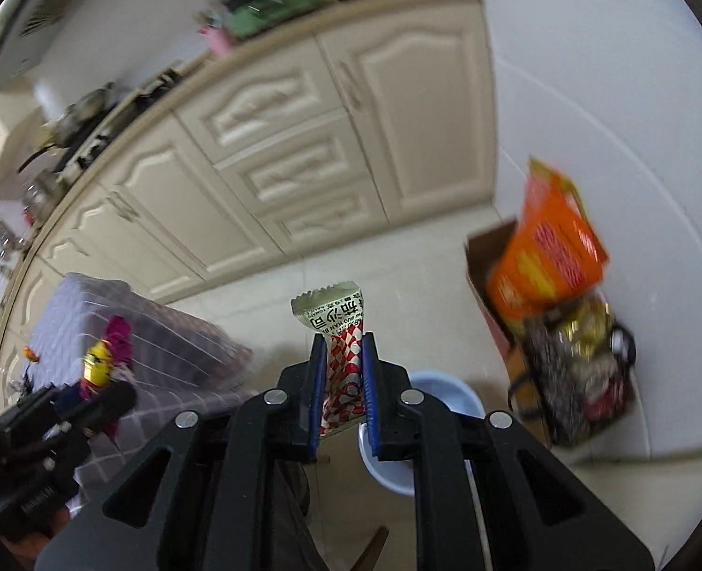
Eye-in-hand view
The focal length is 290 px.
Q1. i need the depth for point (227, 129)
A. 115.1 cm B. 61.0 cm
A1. B. 61.0 cm

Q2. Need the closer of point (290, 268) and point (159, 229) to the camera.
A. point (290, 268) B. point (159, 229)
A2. B. point (159, 229)

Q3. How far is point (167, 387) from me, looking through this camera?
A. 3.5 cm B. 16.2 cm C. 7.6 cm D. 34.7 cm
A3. D. 34.7 cm

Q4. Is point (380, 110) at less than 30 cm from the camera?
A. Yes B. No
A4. B. No

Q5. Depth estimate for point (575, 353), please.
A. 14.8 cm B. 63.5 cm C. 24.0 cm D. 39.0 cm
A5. D. 39.0 cm

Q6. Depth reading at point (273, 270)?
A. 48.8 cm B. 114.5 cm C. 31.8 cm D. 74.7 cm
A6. B. 114.5 cm

